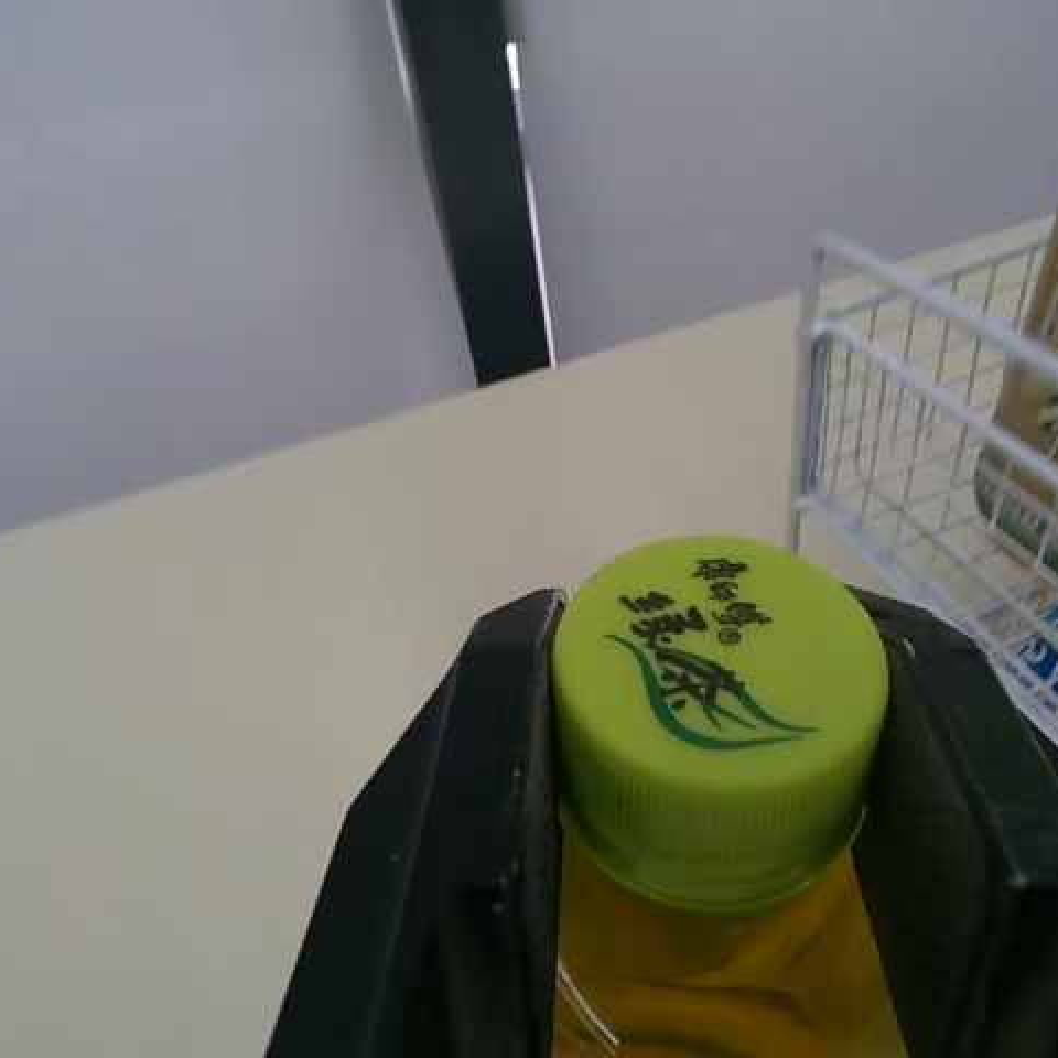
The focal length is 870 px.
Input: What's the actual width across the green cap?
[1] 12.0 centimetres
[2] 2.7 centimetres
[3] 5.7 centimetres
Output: 2
